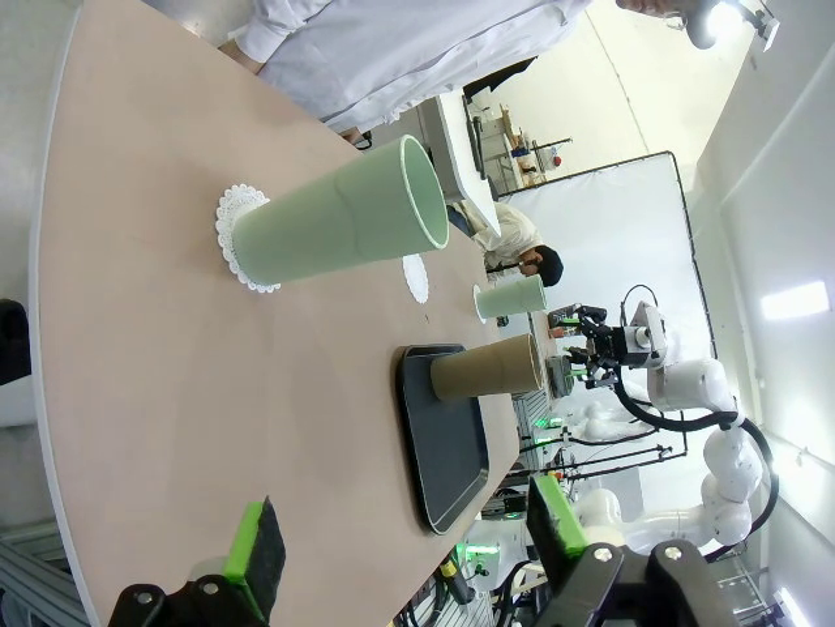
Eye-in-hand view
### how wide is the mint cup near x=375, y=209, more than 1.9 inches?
Yes.

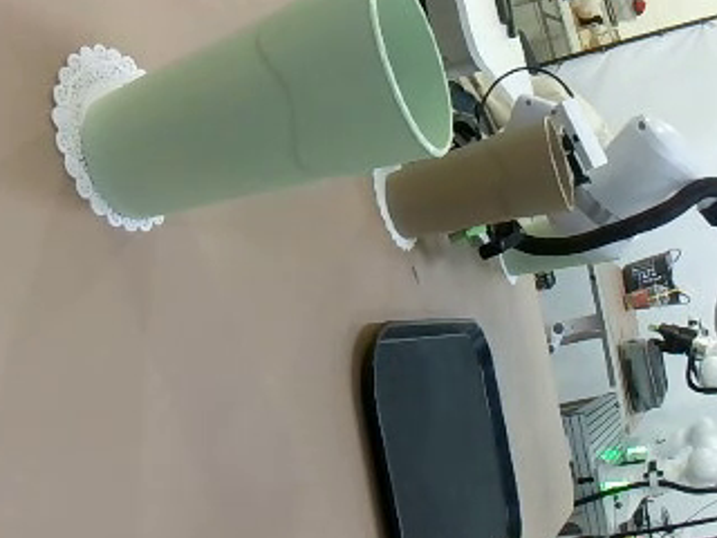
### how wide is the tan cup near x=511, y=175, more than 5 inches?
No.

